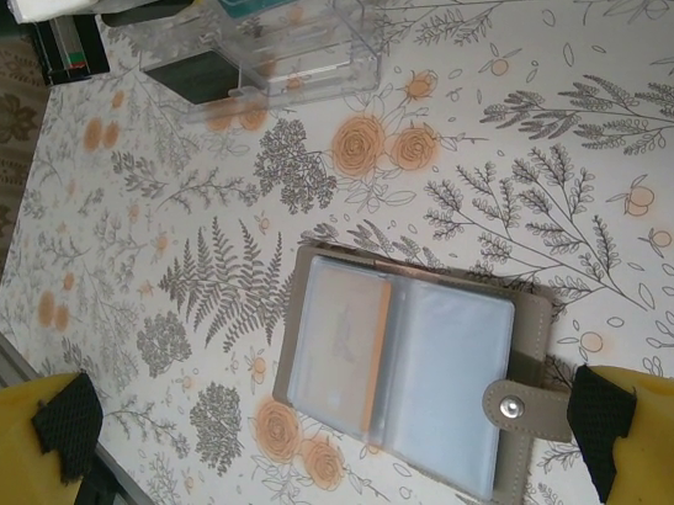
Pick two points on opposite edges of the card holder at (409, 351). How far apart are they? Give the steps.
Physical size ≈ 10.0 cm
Opposite edges: (390, 453), (436, 274)
Size in pixels = √((436 − 390)² + (453 − 274)²) = 185 px
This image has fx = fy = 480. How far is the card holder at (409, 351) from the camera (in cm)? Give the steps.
Distance = focal length × physical size ÷ size in pixels = 480 × 10.0 ÷ 185 = 25.9 cm
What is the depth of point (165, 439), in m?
0.383
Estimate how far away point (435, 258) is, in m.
0.270
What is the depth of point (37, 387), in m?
0.082
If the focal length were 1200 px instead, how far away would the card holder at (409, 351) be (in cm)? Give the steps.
Distance = focal length × physical size ÷ size in pixels = 1200 × 10.0 ÷ 185 = 64.9 cm
